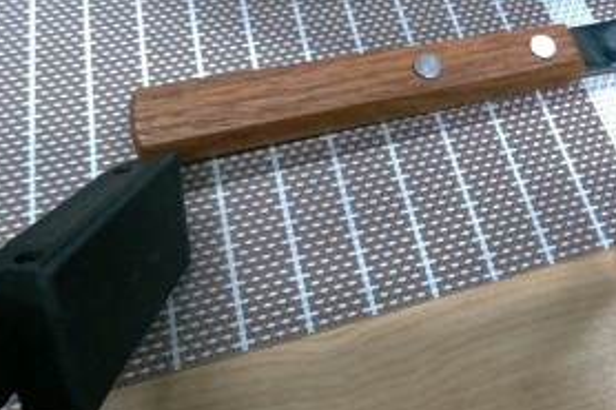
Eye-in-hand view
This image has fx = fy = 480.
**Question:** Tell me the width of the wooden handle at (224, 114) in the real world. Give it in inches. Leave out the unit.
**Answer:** 0.6

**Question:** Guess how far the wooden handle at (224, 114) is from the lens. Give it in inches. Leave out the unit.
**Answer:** 3.8

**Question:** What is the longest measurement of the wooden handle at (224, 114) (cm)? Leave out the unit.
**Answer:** 9.8

